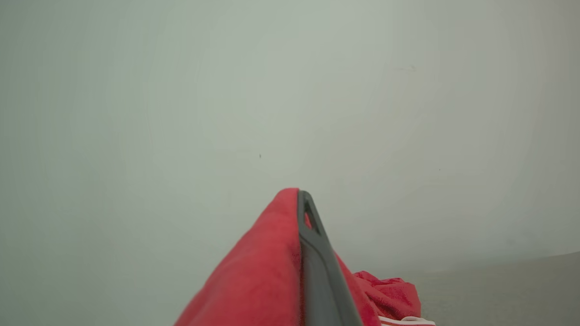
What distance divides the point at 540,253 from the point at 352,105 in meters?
0.93

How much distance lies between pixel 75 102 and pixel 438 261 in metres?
1.15

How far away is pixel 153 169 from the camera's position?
2.064 feet

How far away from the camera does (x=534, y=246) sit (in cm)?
79.3

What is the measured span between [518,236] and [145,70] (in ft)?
4.21

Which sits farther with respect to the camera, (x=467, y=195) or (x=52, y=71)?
(x=467, y=195)

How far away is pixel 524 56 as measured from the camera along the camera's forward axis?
701 mm

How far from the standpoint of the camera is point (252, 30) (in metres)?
0.62

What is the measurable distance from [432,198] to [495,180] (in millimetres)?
235

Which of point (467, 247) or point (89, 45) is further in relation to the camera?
point (467, 247)

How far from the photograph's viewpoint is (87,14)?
1.878 feet

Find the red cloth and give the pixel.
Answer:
(250, 291)

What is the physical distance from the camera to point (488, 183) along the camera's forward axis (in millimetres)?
738

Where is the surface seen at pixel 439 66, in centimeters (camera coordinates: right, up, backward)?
(42.7, 27.8, -68.0)

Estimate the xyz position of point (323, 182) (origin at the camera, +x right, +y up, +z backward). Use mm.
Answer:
(96, -57, -684)

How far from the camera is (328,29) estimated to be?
638 millimetres

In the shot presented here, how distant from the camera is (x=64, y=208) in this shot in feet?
2.00
